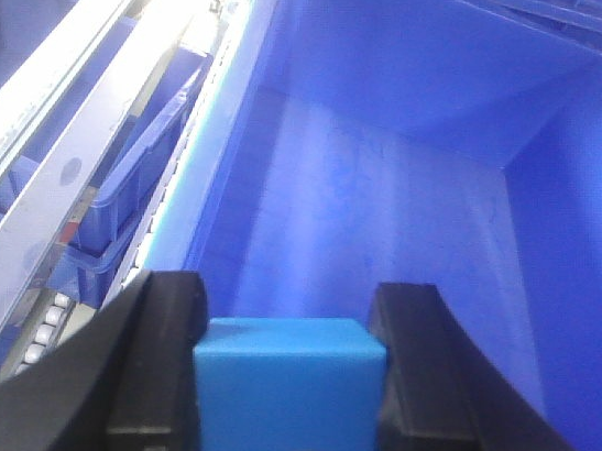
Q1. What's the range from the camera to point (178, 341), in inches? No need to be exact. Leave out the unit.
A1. 4

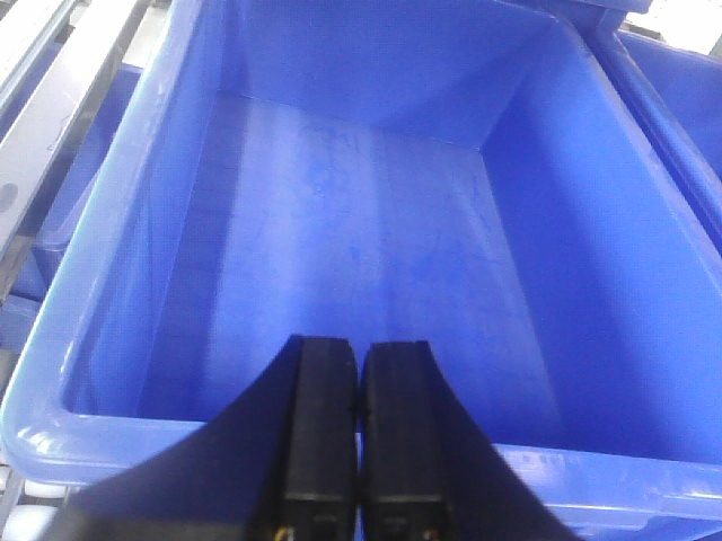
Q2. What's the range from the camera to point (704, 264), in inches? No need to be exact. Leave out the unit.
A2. 13

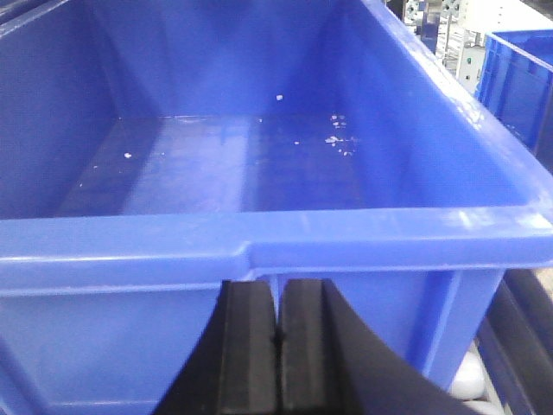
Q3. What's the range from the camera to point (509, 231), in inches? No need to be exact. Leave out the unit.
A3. 6

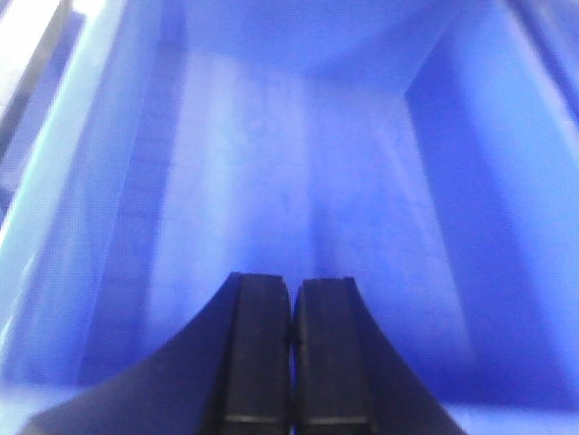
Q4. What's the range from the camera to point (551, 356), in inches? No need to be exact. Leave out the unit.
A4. 14

